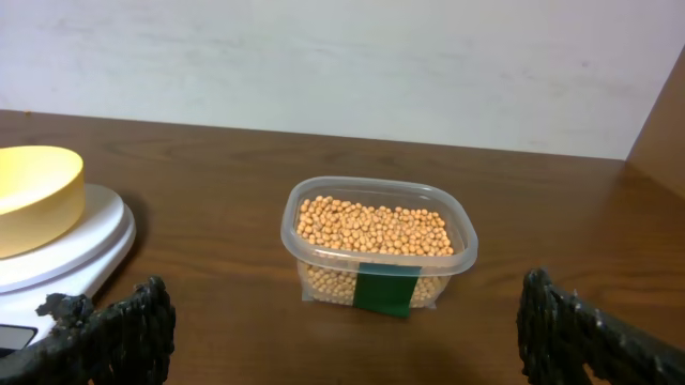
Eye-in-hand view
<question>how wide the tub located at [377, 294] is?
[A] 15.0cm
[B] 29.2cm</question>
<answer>A</answer>
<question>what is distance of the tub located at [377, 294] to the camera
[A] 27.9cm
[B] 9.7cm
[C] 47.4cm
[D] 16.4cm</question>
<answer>A</answer>
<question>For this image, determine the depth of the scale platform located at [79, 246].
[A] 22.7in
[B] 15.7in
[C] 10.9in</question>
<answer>C</answer>
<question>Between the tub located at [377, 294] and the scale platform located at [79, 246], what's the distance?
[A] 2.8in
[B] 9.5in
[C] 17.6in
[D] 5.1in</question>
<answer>B</answer>
